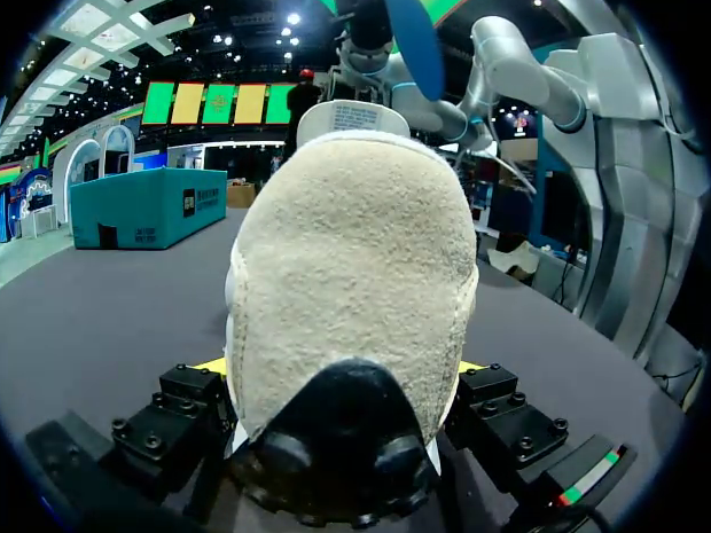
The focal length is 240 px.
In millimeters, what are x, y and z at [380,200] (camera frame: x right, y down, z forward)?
(5, -14, 51)

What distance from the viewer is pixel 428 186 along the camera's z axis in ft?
0.173

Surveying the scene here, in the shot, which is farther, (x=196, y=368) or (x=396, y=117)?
(x=396, y=117)

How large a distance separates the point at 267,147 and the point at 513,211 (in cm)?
442.1

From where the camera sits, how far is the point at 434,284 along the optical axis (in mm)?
54

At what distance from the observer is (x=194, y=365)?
123 millimetres

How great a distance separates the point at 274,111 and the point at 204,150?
5.393 ft

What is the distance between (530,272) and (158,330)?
2237mm

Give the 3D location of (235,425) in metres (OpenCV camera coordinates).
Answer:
(-0.045, 0.061, 0.070)

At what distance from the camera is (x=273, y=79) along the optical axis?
3651mm

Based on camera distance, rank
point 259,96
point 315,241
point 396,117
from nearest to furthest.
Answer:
1. point 315,241
2. point 396,117
3. point 259,96

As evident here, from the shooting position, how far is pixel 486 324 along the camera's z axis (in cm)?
21.3

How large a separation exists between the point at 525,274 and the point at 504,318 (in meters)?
1.960

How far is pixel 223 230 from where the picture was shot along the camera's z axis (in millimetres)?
479

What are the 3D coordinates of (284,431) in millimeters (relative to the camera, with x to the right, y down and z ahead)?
(-16, 37, 44)

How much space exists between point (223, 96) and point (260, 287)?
18.720ft

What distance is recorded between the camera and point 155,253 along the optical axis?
296mm

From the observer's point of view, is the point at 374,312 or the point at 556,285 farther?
the point at 556,285

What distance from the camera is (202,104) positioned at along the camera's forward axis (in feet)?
11.548

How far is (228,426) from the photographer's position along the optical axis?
0.066 metres

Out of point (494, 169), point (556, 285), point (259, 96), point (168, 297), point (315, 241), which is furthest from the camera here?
point (259, 96)

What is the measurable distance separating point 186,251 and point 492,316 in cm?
44.0

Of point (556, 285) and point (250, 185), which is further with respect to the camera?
point (250, 185)
